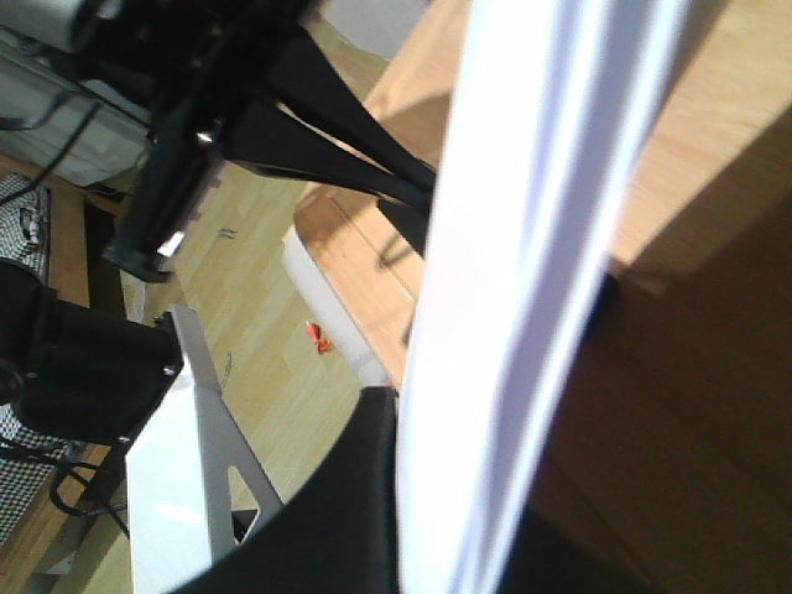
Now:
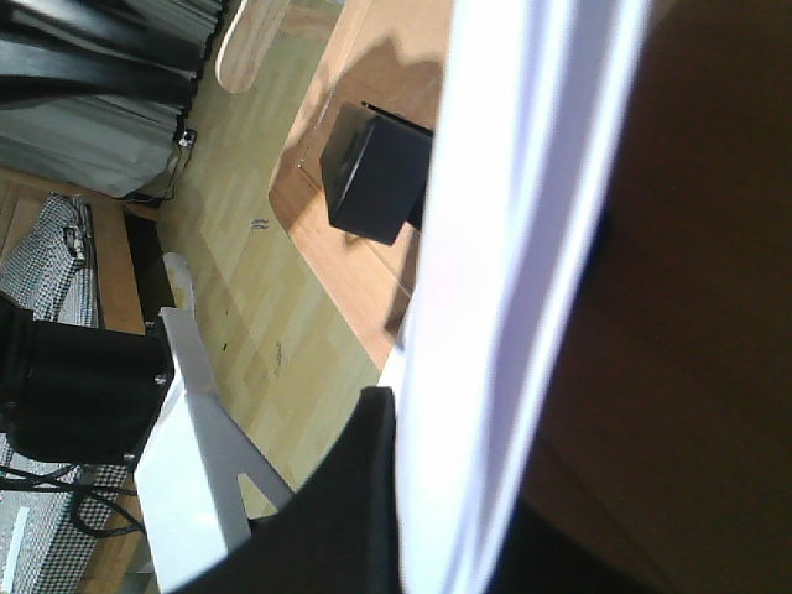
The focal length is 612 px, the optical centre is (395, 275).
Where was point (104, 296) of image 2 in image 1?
[53, 283]
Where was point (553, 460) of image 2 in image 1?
[554, 467]
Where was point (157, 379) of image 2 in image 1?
[166, 369]
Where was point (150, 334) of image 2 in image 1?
[159, 328]
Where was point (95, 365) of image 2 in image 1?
[111, 349]
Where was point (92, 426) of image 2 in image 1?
[97, 405]
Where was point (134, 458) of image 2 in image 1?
[129, 441]
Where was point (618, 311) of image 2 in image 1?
[618, 355]
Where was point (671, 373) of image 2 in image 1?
[656, 406]
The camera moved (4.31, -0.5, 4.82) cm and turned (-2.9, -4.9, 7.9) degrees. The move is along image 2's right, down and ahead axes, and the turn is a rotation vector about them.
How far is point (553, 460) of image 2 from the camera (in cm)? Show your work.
In image 1: (554, 467)
Lens distortion: small
Without the rotation = (554, 467) rotated by (2.9, 4.9, -7.9) degrees = (632, 411)
Parallax in x = 632 − 553 = 79 px
Pixels from centre = 632 − 395 = 237 px
Depth = (focal length × move right − pixels from centre × move ahead) / parallax = (612 × 4.31 − 237 × 4.82) / 79 = (2637.72 − 1142.34) / 79 = 1495.38 / 79 = 18.9 cm
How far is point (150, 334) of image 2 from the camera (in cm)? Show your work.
In image 1: (159, 328)
Lens distortion: small
Without the rotation = (159, 328) rotated by (2.9, 4.9, -7.9) degrees = (225, 323)
Parallax in x = 225 − 150 = 75 px
Pixels from centre = 225 − 395 = -170 px
Depth = (focal length × move right − pixels from centre × move ahead) / parallax = (612 × 4.31 − (-170) × 4.82) / 75 = (2637.72 − (-819.4)) / 75 = 3457.12 / 75 = 46.1 cm
